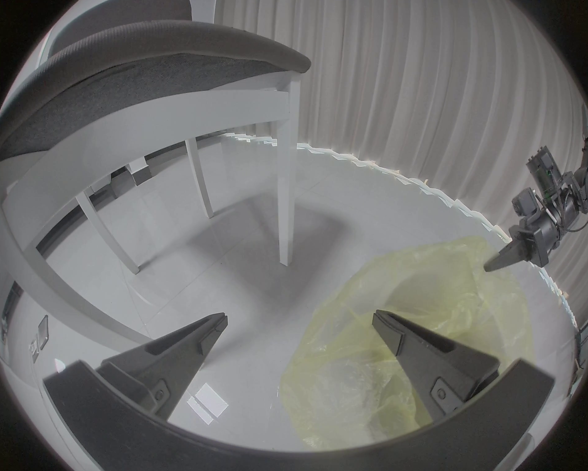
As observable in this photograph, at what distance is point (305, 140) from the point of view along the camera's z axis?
1320 millimetres

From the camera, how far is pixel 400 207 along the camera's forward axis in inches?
28.24

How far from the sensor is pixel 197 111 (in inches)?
3.91

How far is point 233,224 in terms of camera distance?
0.559 metres

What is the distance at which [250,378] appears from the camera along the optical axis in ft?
0.797

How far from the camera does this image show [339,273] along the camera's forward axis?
1.427ft

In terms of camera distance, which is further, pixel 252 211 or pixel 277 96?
pixel 252 211

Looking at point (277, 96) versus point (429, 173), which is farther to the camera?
point (429, 173)

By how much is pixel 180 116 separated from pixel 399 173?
1320 millimetres

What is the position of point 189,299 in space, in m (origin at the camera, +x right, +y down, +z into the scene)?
(-0.269, 0.164, 0.350)

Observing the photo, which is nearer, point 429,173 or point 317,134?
point 429,173

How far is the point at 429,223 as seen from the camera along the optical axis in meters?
0.641

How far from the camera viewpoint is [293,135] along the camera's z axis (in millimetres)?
225

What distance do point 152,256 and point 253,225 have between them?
0.372 m

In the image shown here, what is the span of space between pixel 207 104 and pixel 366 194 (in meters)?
0.821

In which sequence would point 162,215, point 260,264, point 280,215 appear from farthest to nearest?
point 162,215, point 260,264, point 280,215

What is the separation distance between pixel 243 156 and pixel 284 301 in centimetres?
112.6

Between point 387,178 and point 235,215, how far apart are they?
101.6cm

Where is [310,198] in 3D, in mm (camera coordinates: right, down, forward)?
(76, -164, 706)

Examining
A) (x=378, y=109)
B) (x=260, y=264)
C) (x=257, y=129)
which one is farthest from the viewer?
(x=257, y=129)

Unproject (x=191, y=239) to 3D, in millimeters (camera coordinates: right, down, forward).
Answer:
(-354, 13, 496)

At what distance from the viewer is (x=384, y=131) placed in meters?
0.915

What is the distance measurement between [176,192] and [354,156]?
1.260 meters
